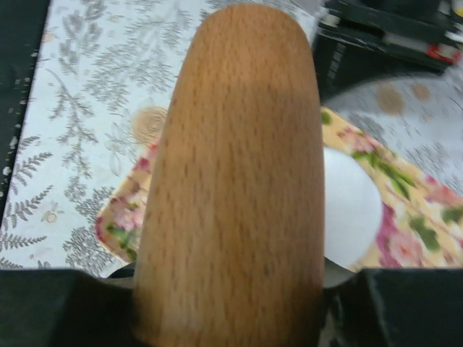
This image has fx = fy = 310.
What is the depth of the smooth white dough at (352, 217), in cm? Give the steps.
True size ≈ 9.3 cm
Edges: (352, 158), (353, 264)
Size in pixels = √((353 − 352)² + (264 − 158)²) = 106 px
Depth = focal length × true size ÷ size in pixels = 310 × 9.3 ÷ 106 = 27.2 cm
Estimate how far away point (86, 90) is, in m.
0.290
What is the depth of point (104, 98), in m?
0.290
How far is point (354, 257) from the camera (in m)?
0.274
